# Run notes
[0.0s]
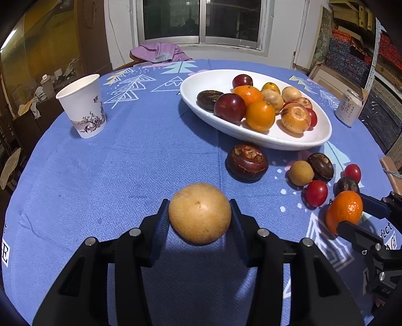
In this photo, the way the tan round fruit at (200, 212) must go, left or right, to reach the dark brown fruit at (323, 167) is right.
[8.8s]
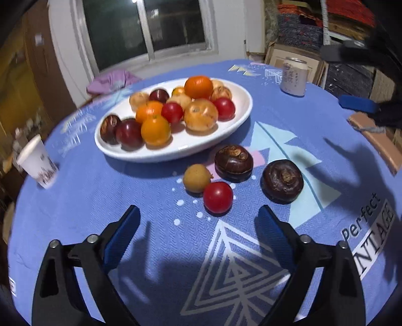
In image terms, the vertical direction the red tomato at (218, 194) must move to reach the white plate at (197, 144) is up.
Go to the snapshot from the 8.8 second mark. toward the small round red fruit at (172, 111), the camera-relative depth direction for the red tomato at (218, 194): farther
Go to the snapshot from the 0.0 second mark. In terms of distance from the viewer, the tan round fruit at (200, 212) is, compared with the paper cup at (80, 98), closer.
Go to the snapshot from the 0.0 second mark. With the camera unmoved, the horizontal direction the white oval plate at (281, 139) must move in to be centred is left.
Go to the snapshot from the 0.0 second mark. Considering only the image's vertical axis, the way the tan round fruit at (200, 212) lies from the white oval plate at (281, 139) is down.
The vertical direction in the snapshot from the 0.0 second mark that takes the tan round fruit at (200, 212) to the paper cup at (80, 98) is up.
